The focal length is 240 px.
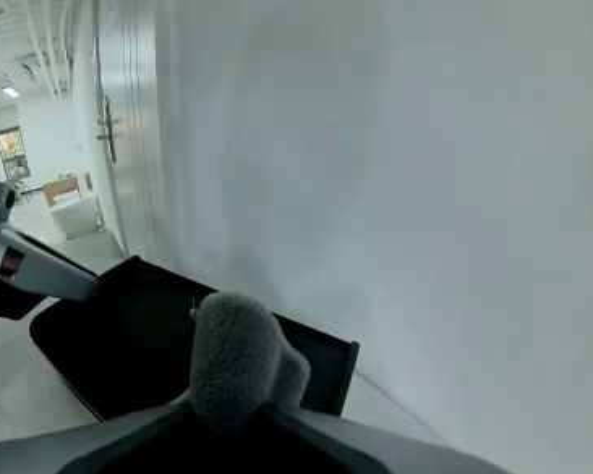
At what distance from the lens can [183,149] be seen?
43.4 cm

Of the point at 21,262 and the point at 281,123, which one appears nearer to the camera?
the point at 21,262

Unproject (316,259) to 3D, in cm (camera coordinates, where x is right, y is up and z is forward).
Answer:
(2.4, -2.6, 28.8)

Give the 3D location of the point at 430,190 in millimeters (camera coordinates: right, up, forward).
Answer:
(105, 38, 195)

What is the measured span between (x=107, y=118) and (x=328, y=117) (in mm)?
1345

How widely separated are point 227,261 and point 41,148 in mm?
7287

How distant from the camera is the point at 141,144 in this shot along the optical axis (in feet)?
2.189

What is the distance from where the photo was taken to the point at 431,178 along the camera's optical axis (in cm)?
19.2

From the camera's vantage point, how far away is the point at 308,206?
0.912ft

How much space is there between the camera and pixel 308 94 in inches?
9.44

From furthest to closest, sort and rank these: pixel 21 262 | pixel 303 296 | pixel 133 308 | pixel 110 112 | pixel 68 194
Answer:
pixel 68 194, pixel 110 112, pixel 303 296, pixel 133 308, pixel 21 262

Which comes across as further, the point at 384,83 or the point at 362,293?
the point at 362,293

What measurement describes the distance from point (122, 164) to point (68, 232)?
2544 mm

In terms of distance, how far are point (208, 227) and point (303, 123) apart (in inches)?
10.68

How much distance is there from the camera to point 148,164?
2.159ft

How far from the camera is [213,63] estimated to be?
12.49 inches

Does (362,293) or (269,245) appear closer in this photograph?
(362,293)

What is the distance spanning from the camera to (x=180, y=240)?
21.56 inches

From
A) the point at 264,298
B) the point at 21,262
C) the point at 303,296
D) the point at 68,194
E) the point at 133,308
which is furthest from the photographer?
the point at 68,194

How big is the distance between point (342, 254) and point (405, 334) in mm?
101

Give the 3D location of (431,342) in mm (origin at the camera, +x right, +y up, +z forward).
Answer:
(129, -90, 212)

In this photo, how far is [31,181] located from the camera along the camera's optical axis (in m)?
3.911

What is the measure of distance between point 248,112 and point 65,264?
269 mm
